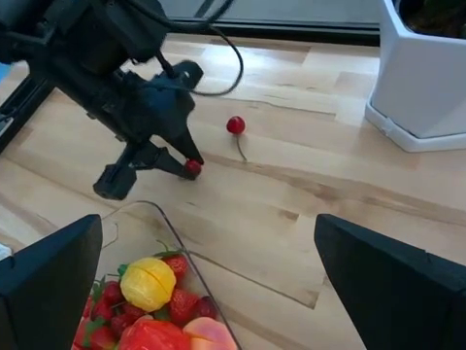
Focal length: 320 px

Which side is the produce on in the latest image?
Left
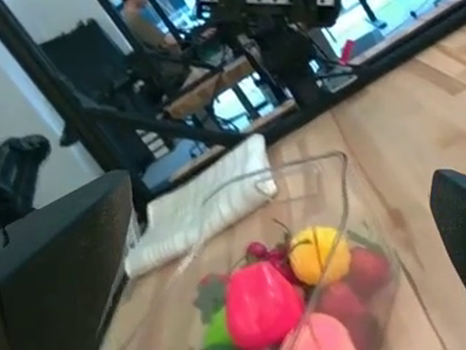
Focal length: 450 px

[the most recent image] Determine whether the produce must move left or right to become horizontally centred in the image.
Left
